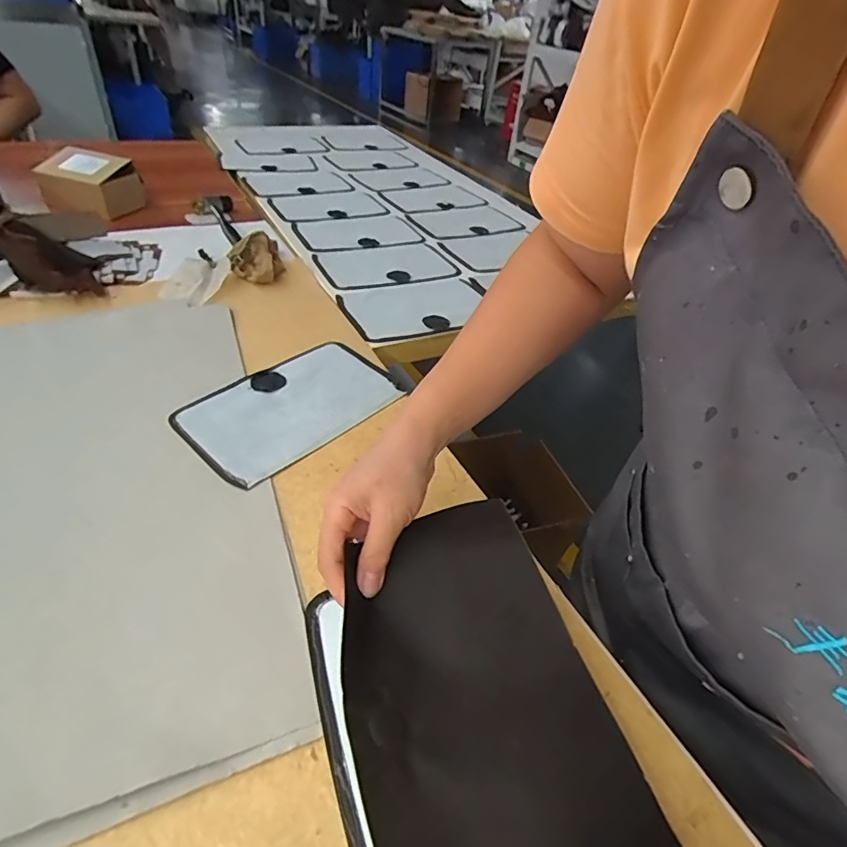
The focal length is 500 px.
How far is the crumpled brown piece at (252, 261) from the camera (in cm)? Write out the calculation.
Edge pixels: (250, 232), (267, 284)
Physical size: about 8.3 cm
Apparent size = sqrt((267 - 250)^2 + (284 - 232)^2) = 55 px
Distance = focal length * physical size / apparent size = 500 * 8.3 / 55 = 75.5 cm
